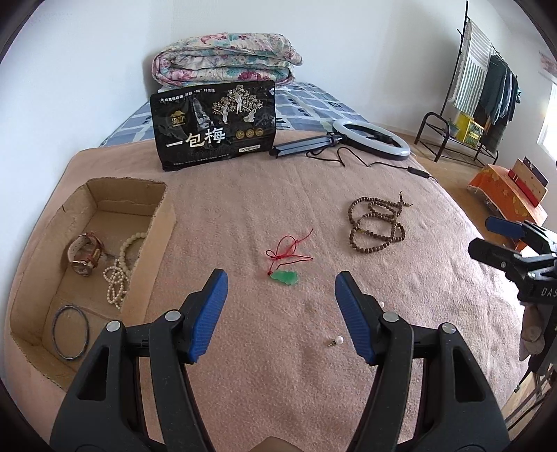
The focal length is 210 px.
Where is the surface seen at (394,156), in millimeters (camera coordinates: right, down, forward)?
(307, -165, 497)

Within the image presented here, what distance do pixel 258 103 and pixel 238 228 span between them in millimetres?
252

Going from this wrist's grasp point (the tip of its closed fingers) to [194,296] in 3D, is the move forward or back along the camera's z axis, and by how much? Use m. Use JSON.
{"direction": "back", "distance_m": 0.044}

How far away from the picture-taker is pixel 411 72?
4.356 ft

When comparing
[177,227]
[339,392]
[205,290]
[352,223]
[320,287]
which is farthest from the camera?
[352,223]

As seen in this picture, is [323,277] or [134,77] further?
[134,77]

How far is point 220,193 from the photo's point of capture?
0.33 meters

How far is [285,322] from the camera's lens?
0.20 meters

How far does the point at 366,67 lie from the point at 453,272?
5.703ft

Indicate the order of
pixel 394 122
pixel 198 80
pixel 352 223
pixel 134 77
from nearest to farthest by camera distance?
1. pixel 352 223
2. pixel 134 77
3. pixel 198 80
4. pixel 394 122

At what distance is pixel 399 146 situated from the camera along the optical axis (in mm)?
578

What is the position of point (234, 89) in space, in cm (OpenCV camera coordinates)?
(-8.0, -23.0, 32.6)

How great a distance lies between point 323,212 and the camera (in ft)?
1.06

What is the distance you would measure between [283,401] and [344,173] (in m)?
0.40

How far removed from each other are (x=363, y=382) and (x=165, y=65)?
1.21 m

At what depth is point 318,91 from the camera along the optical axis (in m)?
1.14

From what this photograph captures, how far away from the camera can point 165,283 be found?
0.21 meters

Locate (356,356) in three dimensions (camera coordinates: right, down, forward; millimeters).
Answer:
(78, 139, 175)

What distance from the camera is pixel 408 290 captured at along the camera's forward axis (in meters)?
0.23

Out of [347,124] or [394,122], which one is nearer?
[347,124]

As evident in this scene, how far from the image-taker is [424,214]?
354 millimetres

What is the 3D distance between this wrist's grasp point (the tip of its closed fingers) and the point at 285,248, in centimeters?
13.6

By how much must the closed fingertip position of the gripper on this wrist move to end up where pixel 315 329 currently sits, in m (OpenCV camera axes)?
(0.037, 0.077, 0.065)

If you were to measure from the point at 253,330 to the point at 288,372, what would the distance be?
2.13 inches

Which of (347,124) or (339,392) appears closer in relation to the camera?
(339,392)

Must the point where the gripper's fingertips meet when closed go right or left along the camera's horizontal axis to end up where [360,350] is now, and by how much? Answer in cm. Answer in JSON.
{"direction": "right", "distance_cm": 3.2}

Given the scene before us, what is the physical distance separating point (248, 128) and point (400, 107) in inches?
75.74
